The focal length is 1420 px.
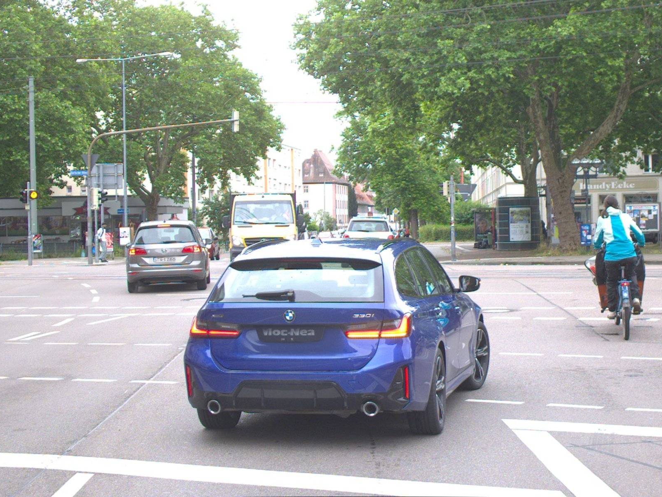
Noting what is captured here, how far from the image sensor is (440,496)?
815 cm

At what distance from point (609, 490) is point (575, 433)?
2.29m

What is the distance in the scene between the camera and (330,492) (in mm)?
8342

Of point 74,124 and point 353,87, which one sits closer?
point 353,87

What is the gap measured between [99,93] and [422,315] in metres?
72.0

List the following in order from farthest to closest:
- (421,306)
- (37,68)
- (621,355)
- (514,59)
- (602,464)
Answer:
(37,68), (514,59), (621,355), (421,306), (602,464)

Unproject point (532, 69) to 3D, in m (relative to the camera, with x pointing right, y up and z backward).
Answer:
(8.53, 7.50, -59.84)

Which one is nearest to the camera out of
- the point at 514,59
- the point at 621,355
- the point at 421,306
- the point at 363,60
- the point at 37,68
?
the point at 421,306

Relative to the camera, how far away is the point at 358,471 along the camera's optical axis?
892cm

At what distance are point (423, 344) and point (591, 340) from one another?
860 centimetres

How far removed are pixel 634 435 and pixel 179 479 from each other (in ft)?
12.0

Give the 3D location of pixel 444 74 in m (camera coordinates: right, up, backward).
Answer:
(4.38, 6.67, -54.76)

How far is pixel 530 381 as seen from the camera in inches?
552

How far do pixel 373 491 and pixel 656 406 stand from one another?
4.62 metres

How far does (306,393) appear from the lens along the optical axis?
31.0ft

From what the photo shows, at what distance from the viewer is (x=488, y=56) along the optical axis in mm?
52376

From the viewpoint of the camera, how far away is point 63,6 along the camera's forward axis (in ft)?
259

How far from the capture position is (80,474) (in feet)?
29.4

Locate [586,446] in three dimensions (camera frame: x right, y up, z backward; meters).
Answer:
(1.80, -1.38, -9.97)

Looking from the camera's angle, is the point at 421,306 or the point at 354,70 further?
the point at 354,70

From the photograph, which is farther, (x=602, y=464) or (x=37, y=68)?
(x=37, y=68)

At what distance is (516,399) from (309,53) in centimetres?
4794

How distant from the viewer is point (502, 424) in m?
11.4
